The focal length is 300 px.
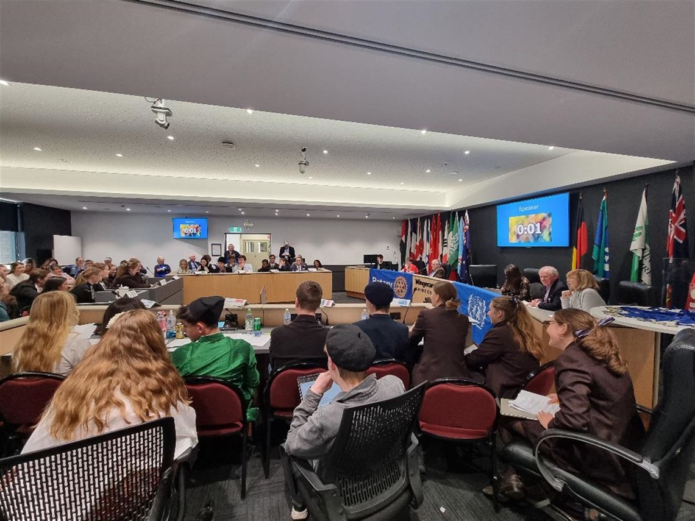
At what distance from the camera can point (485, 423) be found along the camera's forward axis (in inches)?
73.7

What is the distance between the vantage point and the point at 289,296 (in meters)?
8.95

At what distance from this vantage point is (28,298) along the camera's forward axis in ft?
14.4

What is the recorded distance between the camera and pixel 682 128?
3.15m

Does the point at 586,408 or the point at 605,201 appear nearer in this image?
the point at 586,408

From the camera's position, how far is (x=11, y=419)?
1.87 metres

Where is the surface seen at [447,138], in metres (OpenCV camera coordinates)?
(1.77, -2.17, 5.39)

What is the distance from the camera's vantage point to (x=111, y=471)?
990 millimetres

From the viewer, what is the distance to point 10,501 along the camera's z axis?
2.80ft

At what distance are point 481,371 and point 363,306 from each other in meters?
1.52

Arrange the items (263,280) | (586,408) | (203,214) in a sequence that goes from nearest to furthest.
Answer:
(586,408) → (263,280) → (203,214)

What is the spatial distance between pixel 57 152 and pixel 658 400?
9.26 m

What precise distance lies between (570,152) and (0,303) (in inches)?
367

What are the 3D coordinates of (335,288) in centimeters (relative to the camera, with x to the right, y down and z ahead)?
(-50, 118, 1273)

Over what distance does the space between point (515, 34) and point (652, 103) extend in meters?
1.80

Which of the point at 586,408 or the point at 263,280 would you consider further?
the point at 263,280

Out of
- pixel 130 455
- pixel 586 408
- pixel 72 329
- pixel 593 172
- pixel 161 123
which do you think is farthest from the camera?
pixel 593 172

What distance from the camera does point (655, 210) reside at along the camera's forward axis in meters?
5.09

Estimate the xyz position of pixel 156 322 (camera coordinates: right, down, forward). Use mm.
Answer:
(-979, 316, 1557)

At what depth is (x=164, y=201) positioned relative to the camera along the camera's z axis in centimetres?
849

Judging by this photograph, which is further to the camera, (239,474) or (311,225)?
(311,225)

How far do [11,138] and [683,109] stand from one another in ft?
31.2

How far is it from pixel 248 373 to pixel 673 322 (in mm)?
3205
